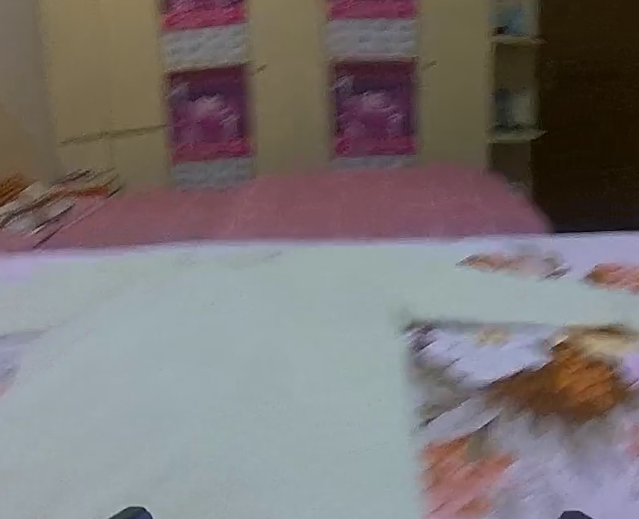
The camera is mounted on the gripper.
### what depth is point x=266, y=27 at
Roughly 252 cm.

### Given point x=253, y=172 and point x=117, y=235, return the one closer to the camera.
Should be point x=117, y=235.

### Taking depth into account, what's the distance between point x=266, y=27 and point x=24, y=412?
Looks like 236 cm.

